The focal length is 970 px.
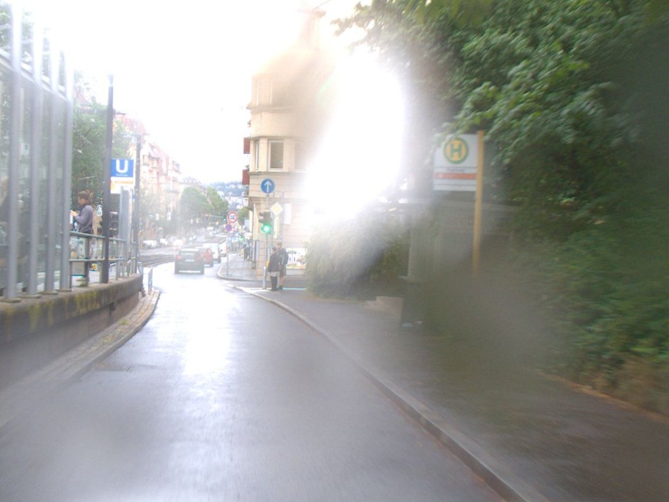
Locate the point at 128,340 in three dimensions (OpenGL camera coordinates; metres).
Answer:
(-3.69, -1.53, -17.24)

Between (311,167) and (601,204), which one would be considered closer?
(601,204)

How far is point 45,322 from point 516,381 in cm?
577

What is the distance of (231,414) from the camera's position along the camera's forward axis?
935 centimetres

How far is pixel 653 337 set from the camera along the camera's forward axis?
34.3 feet

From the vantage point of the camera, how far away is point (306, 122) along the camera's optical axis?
51376 millimetres

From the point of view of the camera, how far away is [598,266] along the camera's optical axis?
41.5 feet

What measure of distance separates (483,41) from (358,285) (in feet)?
57.2

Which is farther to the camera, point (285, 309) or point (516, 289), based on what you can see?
point (285, 309)

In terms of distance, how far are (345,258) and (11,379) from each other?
2196cm

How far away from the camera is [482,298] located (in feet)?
54.9

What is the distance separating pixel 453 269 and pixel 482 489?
598 inches

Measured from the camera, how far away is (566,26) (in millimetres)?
16341

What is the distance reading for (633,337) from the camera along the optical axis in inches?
429

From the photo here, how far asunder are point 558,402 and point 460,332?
7.10 meters

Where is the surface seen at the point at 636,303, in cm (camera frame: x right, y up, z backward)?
(318, -54, -1062)

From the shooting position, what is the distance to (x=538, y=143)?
16230 mm

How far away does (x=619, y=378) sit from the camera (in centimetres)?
1084

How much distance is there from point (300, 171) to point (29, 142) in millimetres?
39654

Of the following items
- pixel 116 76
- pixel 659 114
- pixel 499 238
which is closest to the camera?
pixel 659 114

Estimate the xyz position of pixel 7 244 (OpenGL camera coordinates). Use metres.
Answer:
(-3.77, 0.07, -10.99)

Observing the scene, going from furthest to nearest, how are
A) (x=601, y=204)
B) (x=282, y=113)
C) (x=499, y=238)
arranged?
(x=282, y=113) → (x=499, y=238) → (x=601, y=204)

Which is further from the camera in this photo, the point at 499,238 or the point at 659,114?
the point at 499,238
